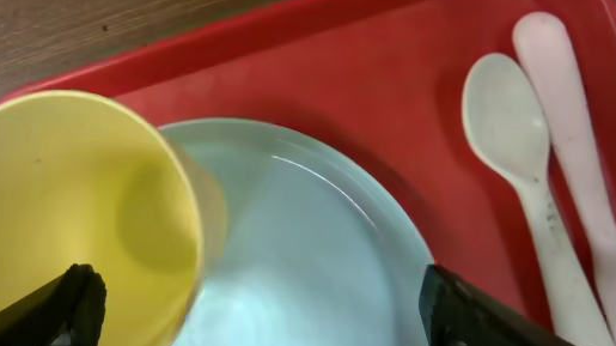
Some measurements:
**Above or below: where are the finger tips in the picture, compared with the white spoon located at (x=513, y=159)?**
below

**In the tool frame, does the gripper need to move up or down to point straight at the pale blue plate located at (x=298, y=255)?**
down

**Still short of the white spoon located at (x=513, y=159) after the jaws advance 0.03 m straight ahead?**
yes

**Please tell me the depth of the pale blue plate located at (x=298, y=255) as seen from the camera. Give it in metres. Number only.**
0.173

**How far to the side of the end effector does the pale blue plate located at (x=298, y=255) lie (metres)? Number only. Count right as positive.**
0.017

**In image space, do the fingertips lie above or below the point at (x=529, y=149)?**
below

